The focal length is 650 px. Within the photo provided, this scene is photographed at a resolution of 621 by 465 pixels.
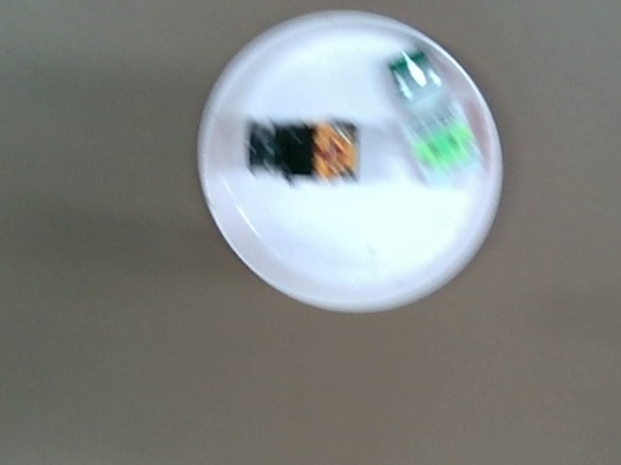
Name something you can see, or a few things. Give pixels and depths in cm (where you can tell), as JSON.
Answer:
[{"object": "white plate", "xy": [343, 260], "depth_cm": 44.2}, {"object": "orange switch", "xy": [305, 151], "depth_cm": 39.4}, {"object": "green-and-clear component", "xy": [431, 121]}]

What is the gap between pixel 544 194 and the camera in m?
0.411

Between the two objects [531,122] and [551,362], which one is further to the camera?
[551,362]

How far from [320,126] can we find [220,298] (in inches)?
5.83

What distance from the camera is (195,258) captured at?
458 millimetres

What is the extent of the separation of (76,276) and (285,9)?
0.235 meters

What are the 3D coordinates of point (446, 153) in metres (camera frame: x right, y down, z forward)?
(0.081, -0.047, 0.382)

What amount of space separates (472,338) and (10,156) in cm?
33.6

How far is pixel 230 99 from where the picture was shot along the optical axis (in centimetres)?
41.1

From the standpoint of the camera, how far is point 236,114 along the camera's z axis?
417 millimetres

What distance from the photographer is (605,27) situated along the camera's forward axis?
0.376m

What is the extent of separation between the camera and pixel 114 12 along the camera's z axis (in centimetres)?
41.5

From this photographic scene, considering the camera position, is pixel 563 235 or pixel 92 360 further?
pixel 92 360

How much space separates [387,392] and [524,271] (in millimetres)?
134

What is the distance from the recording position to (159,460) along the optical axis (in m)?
0.513

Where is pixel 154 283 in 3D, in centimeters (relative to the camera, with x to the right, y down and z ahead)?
(-10.8, 3.6, 46.8)

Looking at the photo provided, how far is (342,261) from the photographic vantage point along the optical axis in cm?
44.2
